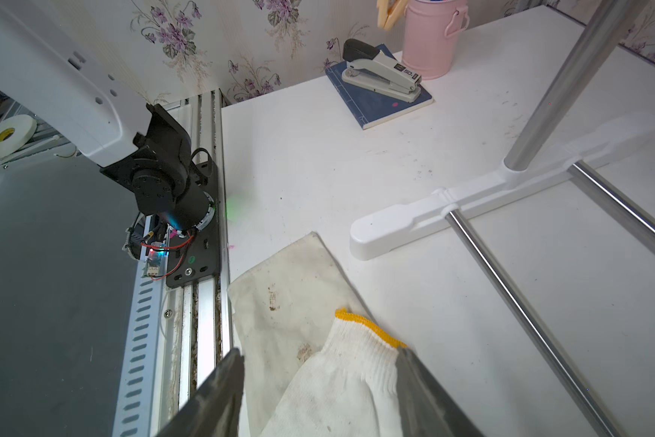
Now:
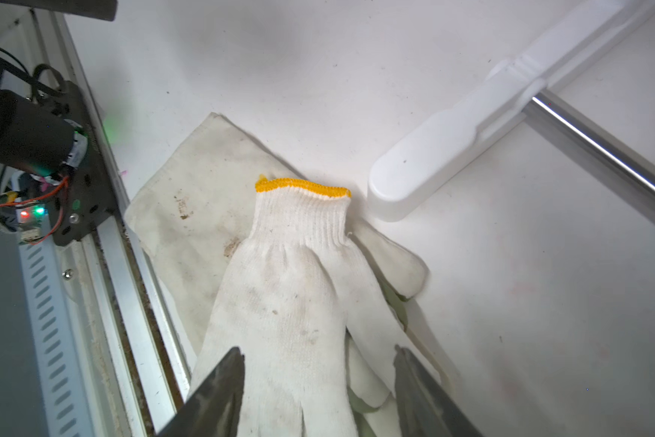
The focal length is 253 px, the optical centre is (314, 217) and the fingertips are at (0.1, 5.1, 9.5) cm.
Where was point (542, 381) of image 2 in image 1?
out of view
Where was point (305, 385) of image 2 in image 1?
out of view
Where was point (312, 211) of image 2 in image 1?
[377, 355]
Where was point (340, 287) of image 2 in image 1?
[384, 430]
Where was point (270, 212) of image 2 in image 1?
[342, 339]
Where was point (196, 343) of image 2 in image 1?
[255, 426]
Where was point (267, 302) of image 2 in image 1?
[323, 415]
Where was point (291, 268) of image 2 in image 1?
[348, 394]
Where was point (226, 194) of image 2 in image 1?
[308, 303]
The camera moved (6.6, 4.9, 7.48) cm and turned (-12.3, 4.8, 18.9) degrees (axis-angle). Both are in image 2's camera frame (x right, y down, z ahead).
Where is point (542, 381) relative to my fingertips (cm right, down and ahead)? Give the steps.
Match in image 1: out of view, so can't triangulate
Depth by eye ≈ 15.3 cm
Right of the camera ≈ 13.8 cm
Down from the camera ≈ 9.2 cm
From the fingertips = (right, down, depth) − fingertips = (13.8, 9.2, 15.3) − (0.1, 5.1, 9.5) = (13.7, 4.1, 5.8) cm
Between the fingers? no
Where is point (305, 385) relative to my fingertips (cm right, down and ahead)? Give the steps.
Match in image 1: out of view, so can't triangulate
Depth by eye ≈ 16.3 cm
Right of the camera ≈ -0.6 cm
Down from the camera ≈ 10.1 cm
From the fingertips = (right, down, depth) − fingertips = (-0.6, 10.1, 16.3) − (0.1, 5.1, 9.5) = (-0.7, 5.0, 6.8) cm
Between the fingers? no
